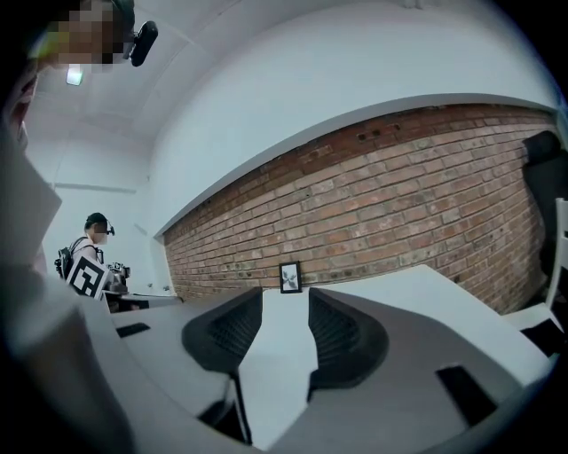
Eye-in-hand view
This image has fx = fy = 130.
Q: How long would a straight line from pixel (406, 266) to pixel (253, 326) be (centimeters)?
A: 65.1 cm
Q: Find the depth of pixel (406, 266). Give it in centimeters.
A: 43.5 cm
Q: How much farther from the camera is pixel (207, 221) than pixel (321, 310) (centimeters)?
A: 88.4 cm
